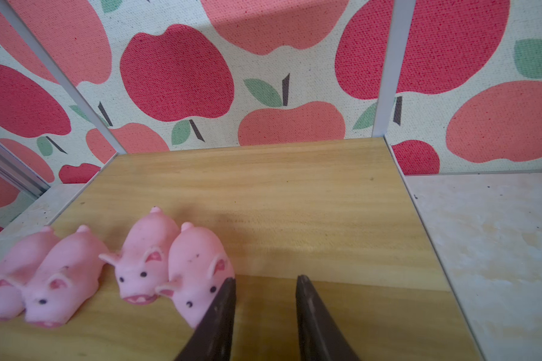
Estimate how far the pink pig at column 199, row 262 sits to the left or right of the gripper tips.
left 3.0 cm

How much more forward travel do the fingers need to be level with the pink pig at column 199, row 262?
0.7 cm

